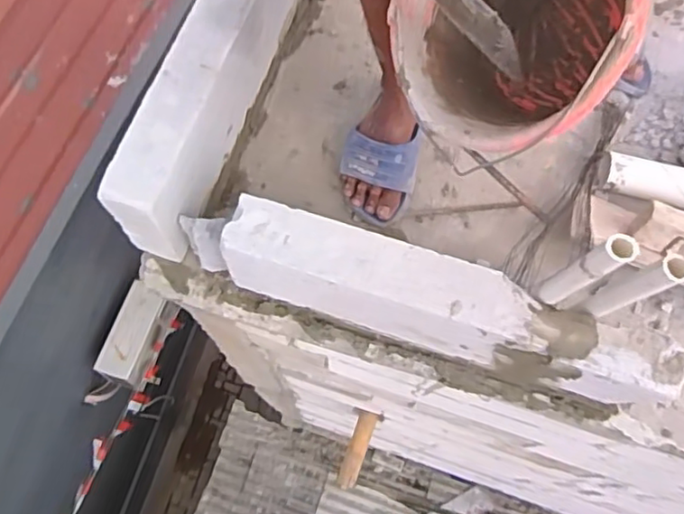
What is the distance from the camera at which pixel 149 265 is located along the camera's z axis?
943mm

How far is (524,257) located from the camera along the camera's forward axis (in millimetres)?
879

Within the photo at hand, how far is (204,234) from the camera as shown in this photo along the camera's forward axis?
81.3 cm

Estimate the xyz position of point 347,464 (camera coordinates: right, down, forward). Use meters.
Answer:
(0.019, 0.684, 2.050)

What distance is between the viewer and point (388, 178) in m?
0.943

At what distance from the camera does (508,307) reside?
0.722 m

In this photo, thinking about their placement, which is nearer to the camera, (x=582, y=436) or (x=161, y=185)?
(x=161, y=185)

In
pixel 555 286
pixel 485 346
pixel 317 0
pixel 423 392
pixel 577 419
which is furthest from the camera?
pixel 423 392

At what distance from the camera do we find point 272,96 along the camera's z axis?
101.9cm

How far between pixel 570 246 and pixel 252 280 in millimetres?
445

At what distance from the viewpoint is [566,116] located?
1.849ft

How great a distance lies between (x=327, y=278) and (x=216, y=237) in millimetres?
177

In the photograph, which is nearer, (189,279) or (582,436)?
(189,279)

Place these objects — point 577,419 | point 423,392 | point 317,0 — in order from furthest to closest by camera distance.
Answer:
point 423,392, point 317,0, point 577,419

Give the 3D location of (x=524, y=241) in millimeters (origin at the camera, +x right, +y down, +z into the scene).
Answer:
(266, -22, 905)

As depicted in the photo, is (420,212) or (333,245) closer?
(333,245)

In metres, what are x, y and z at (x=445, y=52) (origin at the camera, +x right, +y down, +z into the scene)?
(0.117, -0.232, 0.701)

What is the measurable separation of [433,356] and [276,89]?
500mm

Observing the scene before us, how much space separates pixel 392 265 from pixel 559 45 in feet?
1.031

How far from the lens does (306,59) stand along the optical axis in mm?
1050

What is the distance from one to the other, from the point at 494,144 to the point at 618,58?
0.424ft

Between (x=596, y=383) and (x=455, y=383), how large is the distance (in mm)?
218

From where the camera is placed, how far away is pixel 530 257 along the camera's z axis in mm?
873
